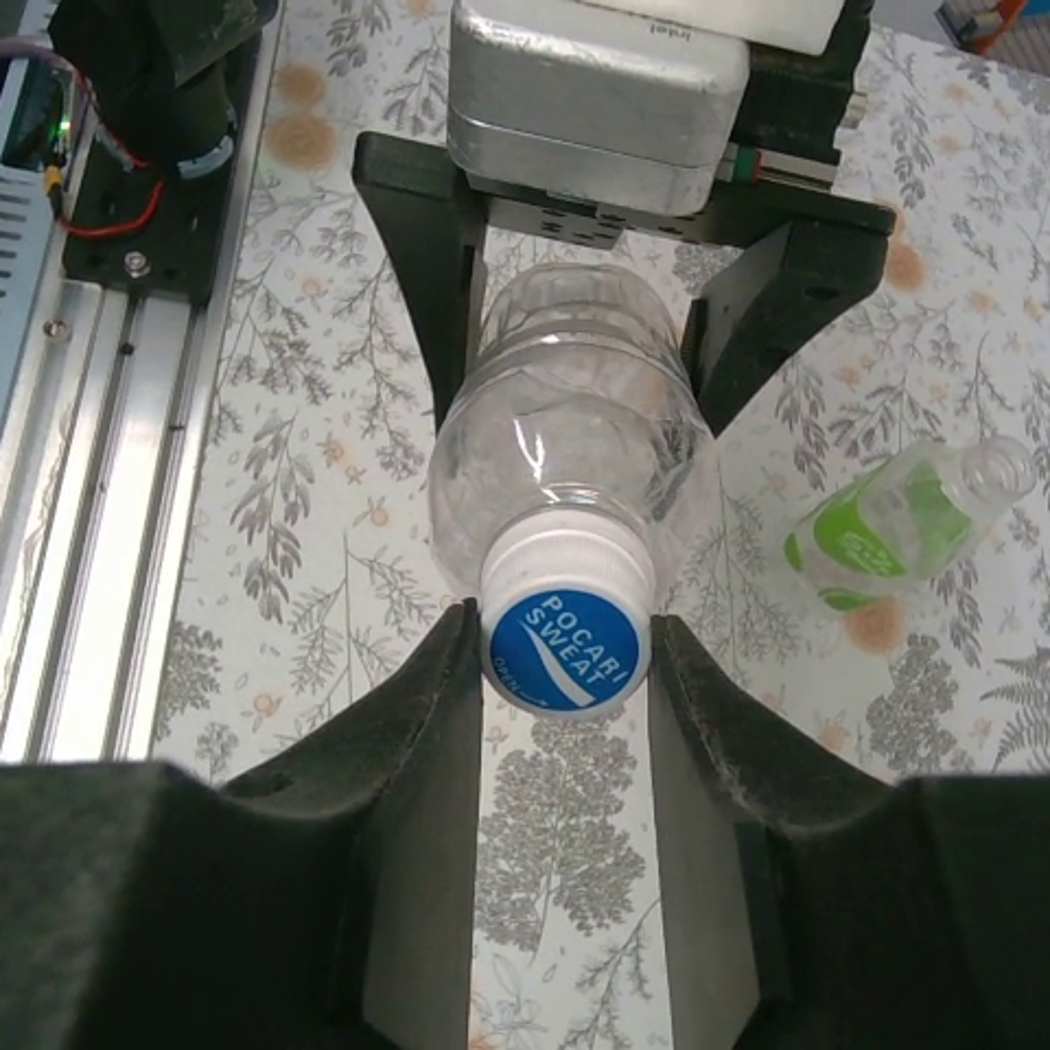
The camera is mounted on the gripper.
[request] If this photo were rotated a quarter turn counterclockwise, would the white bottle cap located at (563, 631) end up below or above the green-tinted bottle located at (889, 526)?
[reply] below
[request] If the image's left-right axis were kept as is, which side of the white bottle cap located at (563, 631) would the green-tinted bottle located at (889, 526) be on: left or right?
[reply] right
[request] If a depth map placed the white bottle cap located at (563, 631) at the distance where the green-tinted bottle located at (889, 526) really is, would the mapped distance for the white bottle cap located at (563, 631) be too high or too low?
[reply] too high
